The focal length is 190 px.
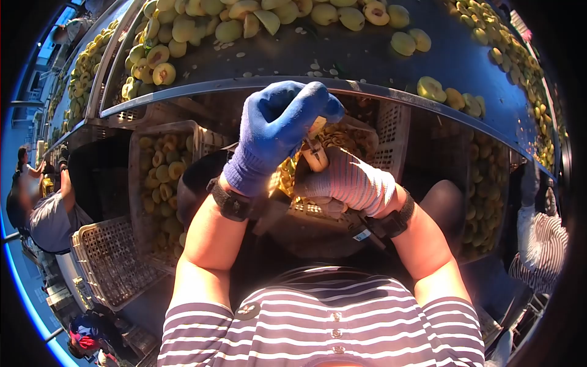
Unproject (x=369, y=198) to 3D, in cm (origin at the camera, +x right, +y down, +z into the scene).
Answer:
(10.2, 1.7, 21.7)

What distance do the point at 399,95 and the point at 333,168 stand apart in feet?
0.637

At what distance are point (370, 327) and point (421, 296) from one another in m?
0.119

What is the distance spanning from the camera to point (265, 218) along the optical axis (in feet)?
0.823

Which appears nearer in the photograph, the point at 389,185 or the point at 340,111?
the point at 340,111

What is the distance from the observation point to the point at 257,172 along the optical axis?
0.676ft

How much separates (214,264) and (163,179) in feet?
1.536

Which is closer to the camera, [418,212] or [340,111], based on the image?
[340,111]

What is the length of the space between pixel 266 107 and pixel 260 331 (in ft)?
0.762

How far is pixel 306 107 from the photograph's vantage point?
14.9cm

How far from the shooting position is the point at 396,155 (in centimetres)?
44.5

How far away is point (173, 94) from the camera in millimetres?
296

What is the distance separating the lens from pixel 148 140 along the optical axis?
1.865 ft

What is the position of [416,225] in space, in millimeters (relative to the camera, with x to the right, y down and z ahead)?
(181, 56, 212)

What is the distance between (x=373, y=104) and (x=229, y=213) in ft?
2.253

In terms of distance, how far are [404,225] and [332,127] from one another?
0.498m

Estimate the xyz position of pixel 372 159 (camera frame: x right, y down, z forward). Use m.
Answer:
(0.312, -0.092, 0.635)

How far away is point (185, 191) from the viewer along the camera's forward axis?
0.280 metres

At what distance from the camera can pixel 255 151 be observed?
177mm

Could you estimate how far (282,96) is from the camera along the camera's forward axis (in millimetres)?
160
